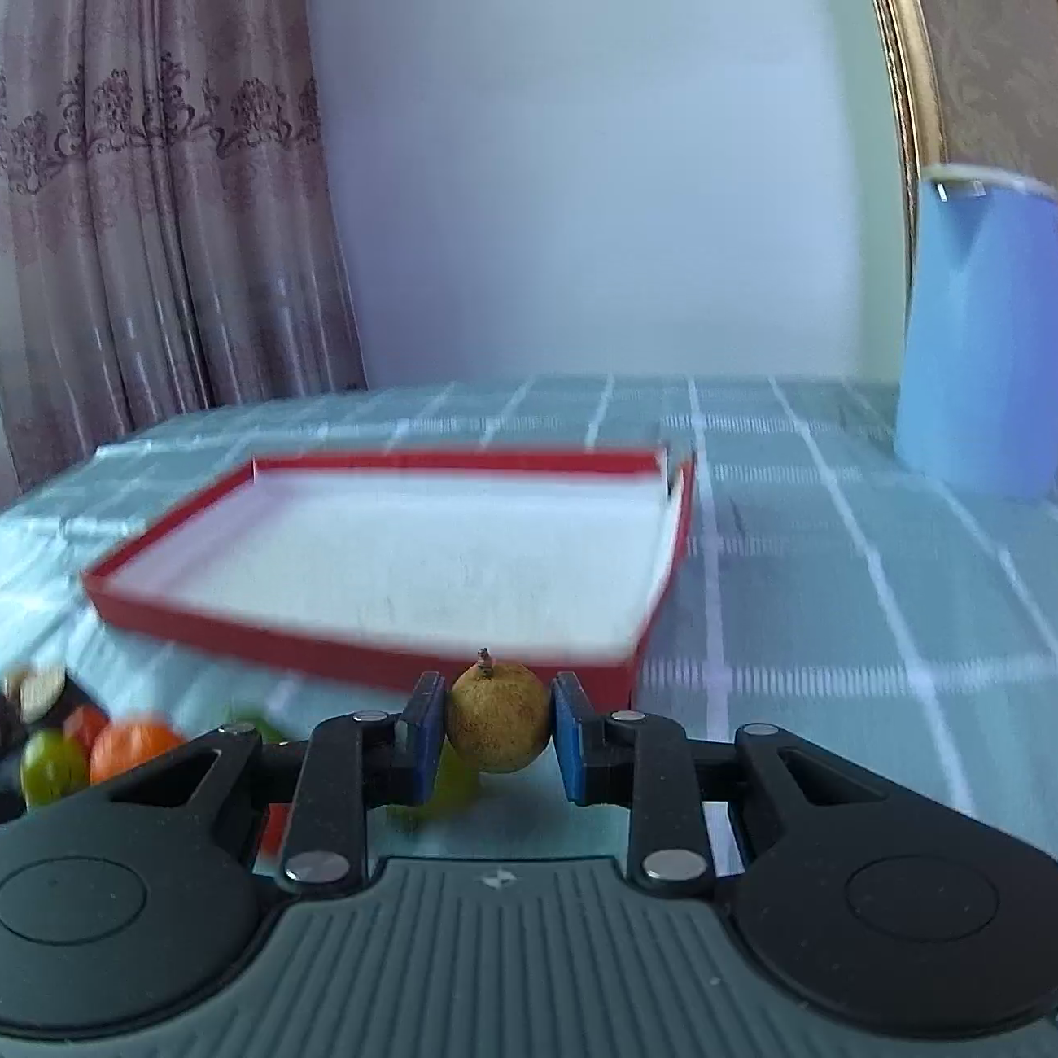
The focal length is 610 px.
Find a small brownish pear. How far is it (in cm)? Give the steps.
Location: (496, 706)
Endpoints: (463, 761), (532, 673)
Size in the image = sqrt((532 - 463)**2 + (761 - 673)**2) = 112 px
Actual size ~ 2.4 cm
Depth = focal length * actual size / size in the image = 610 * 2.4 / 112 = 13.1 cm
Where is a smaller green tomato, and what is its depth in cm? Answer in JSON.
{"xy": [54, 766], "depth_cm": 17.9}
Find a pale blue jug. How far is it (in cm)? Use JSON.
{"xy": [990, 328], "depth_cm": 28.6}
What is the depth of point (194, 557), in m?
0.379
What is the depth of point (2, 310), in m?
0.706
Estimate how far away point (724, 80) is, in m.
0.770
